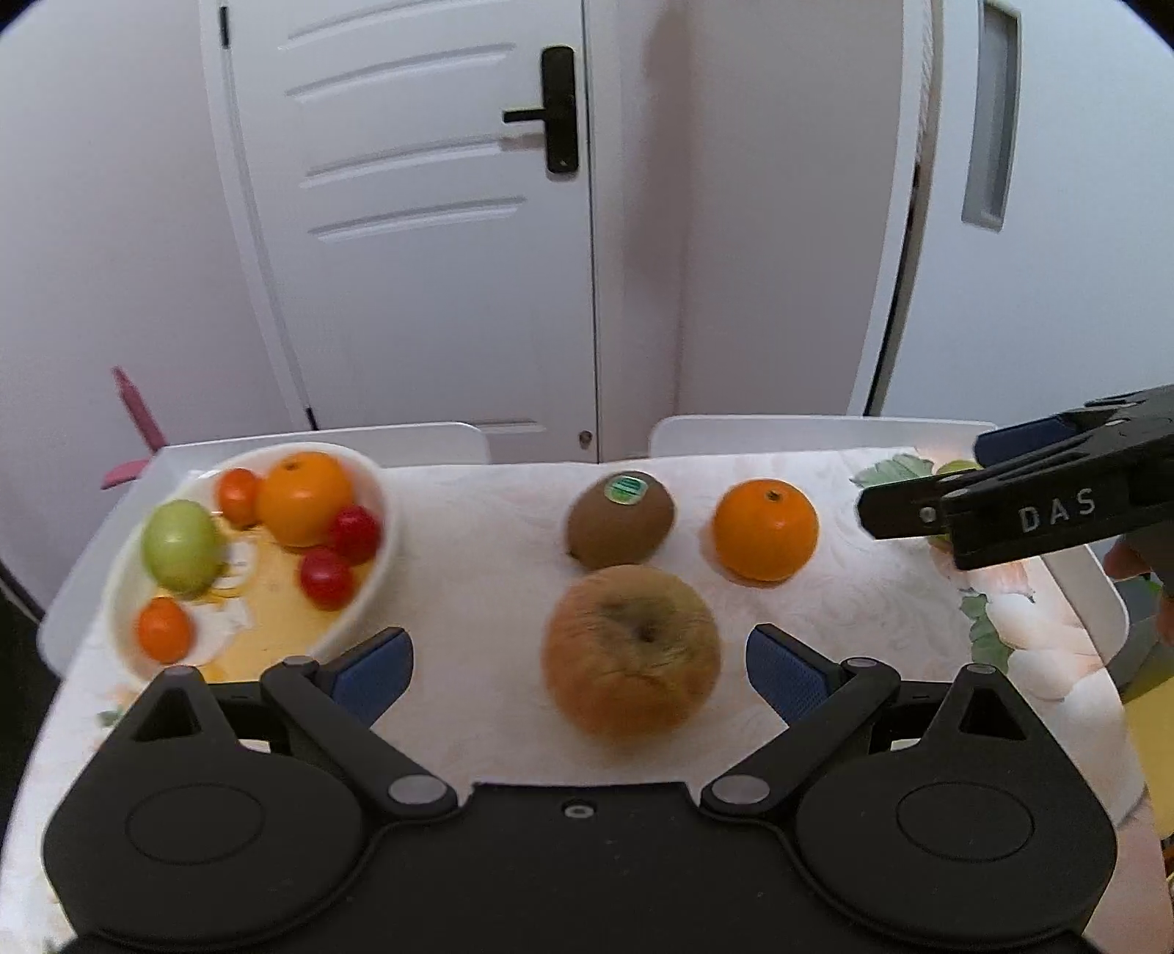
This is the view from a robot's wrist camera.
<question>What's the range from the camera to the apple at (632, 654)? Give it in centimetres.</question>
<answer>18.6cm</answer>
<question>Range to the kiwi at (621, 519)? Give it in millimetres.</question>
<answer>274mm</answer>
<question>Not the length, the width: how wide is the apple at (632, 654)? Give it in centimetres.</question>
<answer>6.8cm</answer>
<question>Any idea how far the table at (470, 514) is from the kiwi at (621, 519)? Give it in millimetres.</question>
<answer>99mm</answer>
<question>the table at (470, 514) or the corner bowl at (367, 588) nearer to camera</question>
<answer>the corner bowl</answer>
